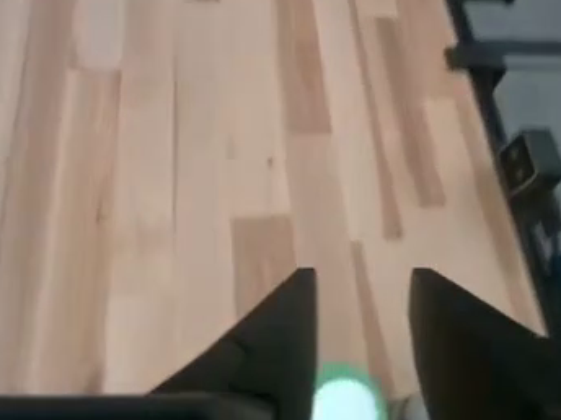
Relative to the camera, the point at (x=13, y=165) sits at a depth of 419 millimeters.
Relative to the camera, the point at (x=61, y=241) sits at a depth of 395 millimeters.
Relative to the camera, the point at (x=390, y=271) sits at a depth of 402 millimeters.
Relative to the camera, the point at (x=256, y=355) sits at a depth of 68 millimeters.
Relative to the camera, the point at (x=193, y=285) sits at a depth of 388 millimeters.
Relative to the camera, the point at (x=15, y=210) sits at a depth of 403 millimeters.
